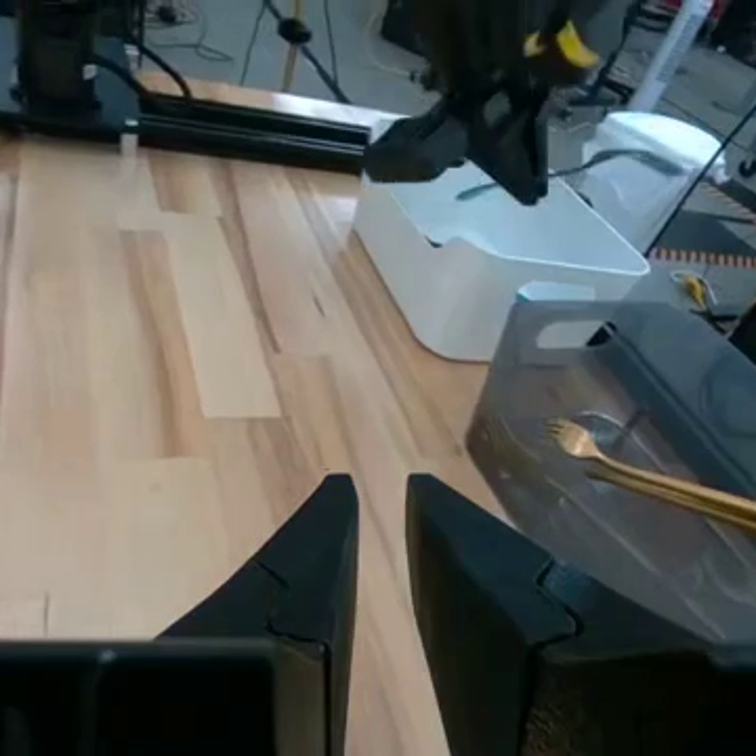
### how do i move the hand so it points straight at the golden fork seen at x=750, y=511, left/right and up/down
18.2 centimetres right and 10.7 centimetres down, roughly.

